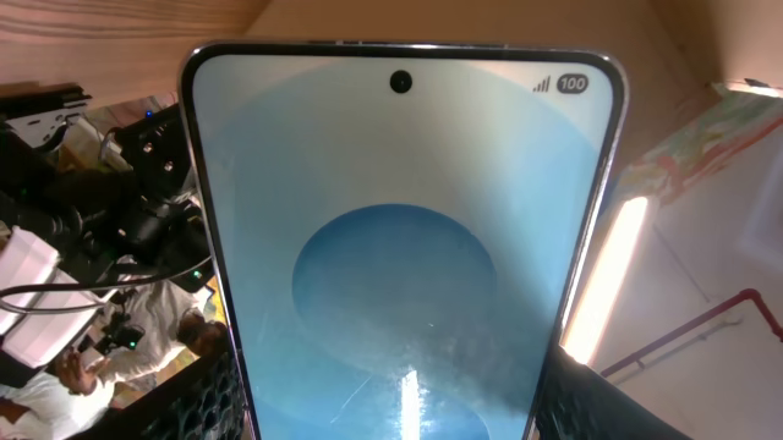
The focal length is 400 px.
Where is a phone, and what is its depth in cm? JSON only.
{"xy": [400, 160], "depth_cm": 7.0}
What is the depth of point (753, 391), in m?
1.884
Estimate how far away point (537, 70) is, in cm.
6.3
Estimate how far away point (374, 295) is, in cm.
8.1
